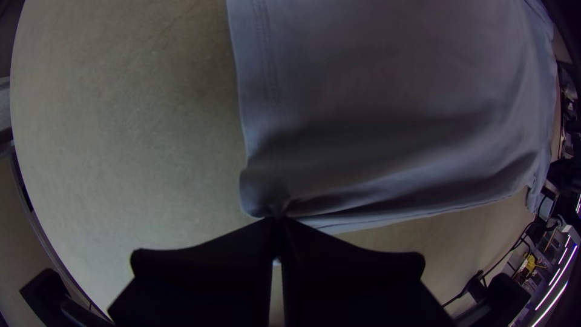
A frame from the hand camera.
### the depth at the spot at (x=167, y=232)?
12.1 cm

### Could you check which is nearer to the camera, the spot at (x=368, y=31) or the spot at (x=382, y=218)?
the spot at (x=368, y=31)

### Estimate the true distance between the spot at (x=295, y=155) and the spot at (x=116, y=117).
10.9 cm

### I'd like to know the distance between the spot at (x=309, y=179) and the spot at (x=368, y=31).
8.8 cm

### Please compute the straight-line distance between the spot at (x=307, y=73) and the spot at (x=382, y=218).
10.6 cm

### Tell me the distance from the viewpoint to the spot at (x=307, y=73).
9.4 cm

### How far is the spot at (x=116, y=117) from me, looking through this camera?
9.6 cm

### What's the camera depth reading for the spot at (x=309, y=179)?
11.0 cm

